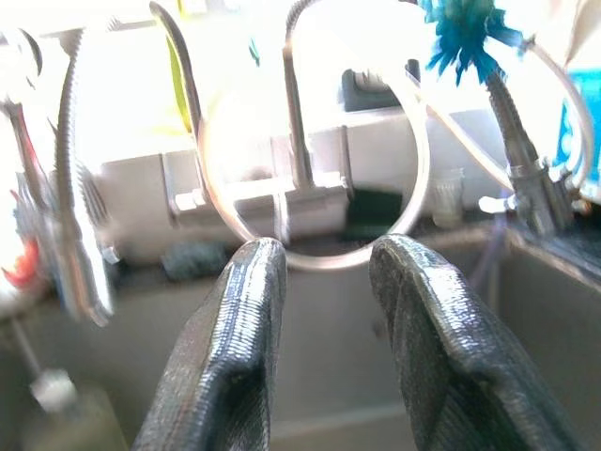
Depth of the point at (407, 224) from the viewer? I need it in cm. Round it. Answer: Approximately 40 cm.
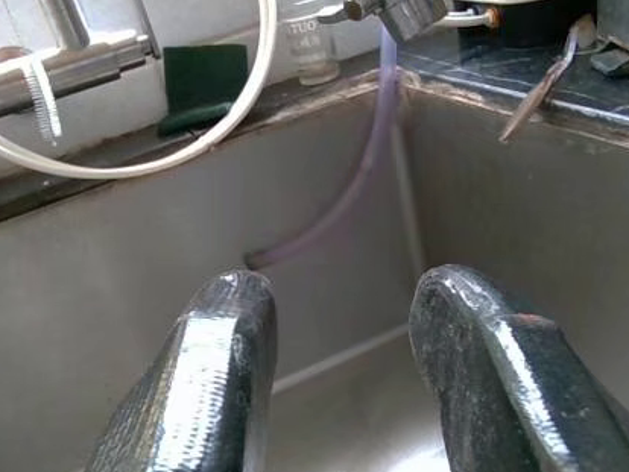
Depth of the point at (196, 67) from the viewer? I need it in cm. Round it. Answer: Approximately 45 cm.
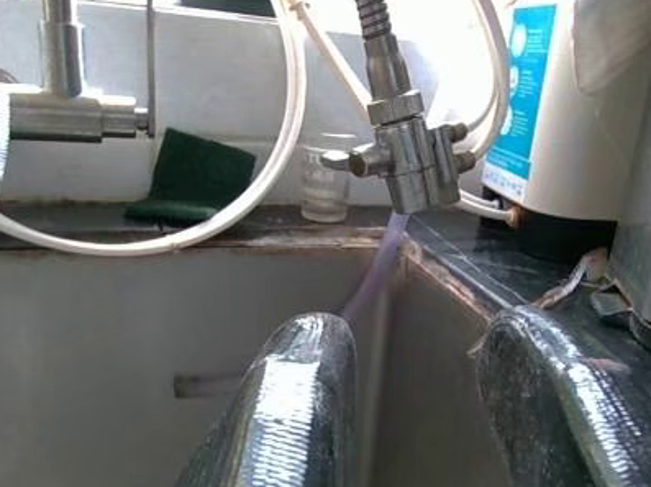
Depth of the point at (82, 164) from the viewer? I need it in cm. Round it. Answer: Approximately 44 cm.
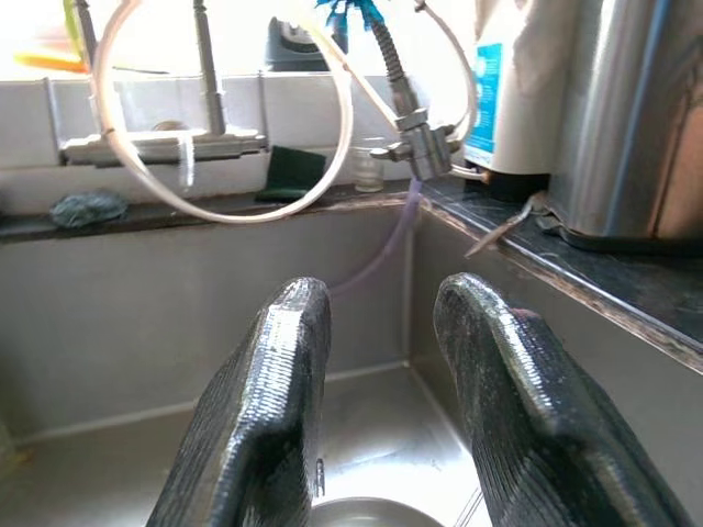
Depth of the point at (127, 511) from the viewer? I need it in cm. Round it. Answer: Approximately 40 cm.
